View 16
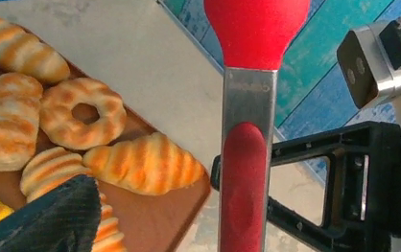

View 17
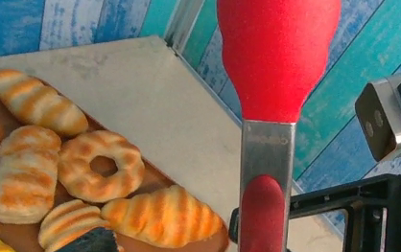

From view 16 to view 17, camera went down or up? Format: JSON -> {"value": "up"}
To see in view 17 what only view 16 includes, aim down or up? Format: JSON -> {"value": "down"}
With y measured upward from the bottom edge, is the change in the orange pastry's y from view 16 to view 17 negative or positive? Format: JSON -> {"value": "negative"}
